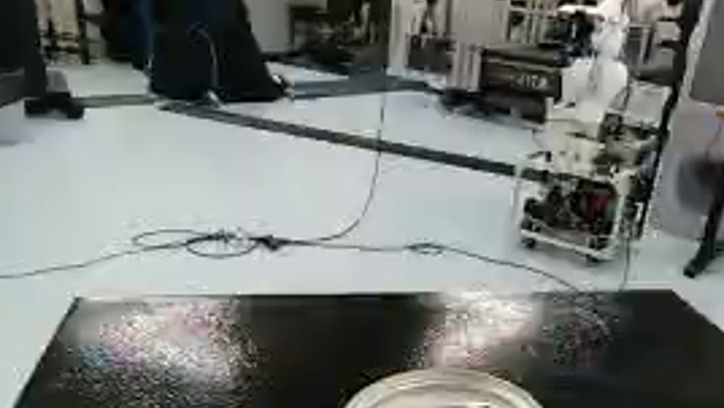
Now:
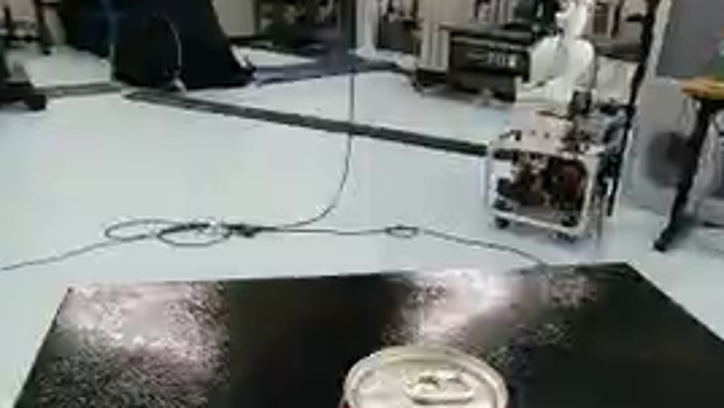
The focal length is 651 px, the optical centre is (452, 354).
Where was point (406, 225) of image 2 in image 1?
[432, 243]
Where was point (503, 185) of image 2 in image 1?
[531, 205]
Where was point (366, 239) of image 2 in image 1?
[390, 255]
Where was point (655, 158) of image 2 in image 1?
[686, 182]
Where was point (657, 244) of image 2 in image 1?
[687, 270]
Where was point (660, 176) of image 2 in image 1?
[691, 201]
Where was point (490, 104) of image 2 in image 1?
[520, 124]
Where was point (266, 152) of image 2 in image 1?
[295, 166]
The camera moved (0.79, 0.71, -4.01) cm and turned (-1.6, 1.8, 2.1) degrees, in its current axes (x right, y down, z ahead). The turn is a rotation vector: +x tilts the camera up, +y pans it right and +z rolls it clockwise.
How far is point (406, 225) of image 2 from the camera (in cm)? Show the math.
Match in image 1: (432, 243)
Lens distortion: small
Without the rotation = (432, 243) rotated by (1.6, -1.8, -2.1) degrees = (407, 225)
Disparity in x = 407 − 406 = 1 px, too small to triangulate
Estimated depth ≈ 293.0 cm
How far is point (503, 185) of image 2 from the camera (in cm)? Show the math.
Match in image 1: (531, 205)
Lens distortion: small
Without the rotation = (531, 205) rotated by (1.6, -1.8, -2.1) degrees = (505, 184)
Disparity in x = 505 − 503 = 2 px, too small to triangulate
Estimated depth ≈ 312.5 cm
